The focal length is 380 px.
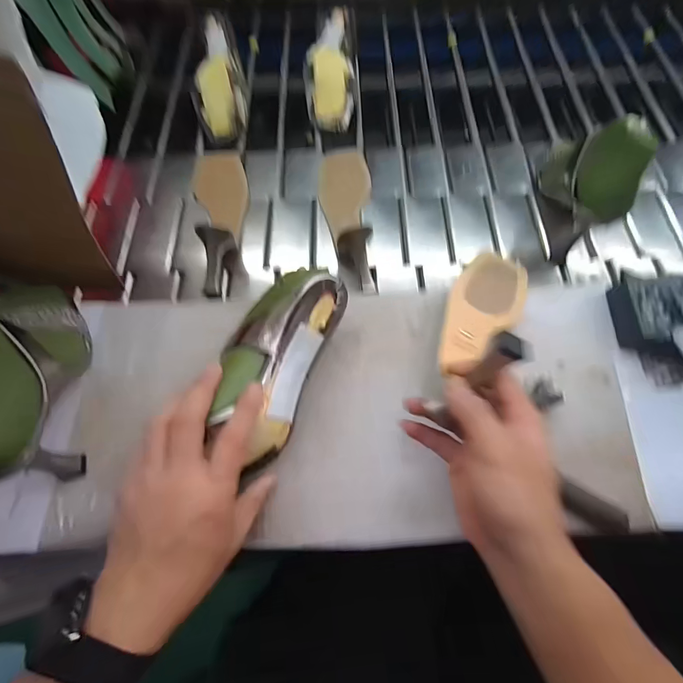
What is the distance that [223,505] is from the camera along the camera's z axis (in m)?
0.26

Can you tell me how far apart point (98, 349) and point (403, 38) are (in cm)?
78.3

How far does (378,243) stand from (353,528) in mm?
361

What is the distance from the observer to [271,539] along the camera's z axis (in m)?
0.33

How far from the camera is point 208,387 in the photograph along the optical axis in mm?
292

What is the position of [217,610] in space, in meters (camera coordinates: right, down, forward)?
(-0.134, 0.292, 0.408)

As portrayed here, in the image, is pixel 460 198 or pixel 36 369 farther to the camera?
pixel 460 198

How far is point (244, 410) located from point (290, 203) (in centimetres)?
37.1

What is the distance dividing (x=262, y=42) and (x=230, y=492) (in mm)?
823

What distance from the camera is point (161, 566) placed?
241mm

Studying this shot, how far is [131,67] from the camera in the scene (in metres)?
0.65

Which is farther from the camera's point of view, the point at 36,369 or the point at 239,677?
the point at 239,677

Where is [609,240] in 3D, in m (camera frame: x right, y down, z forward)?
(0.371, -0.140, 0.521)

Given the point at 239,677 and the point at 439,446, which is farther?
the point at 239,677

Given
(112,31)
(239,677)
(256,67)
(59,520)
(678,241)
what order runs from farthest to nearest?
(256,67) > (112,31) > (678,241) > (239,677) > (59,520)

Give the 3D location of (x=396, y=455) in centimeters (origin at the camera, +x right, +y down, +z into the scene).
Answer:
(5.3, 10.9, 35.9)

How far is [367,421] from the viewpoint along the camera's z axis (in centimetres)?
37.0

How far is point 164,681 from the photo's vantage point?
1.165 ft

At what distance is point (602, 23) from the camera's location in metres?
0.77

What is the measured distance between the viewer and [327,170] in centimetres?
59.4

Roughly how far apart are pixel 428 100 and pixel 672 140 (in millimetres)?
405

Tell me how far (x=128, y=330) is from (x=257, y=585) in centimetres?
32.5

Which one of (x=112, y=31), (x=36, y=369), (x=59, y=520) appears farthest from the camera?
(x=112, y=31)
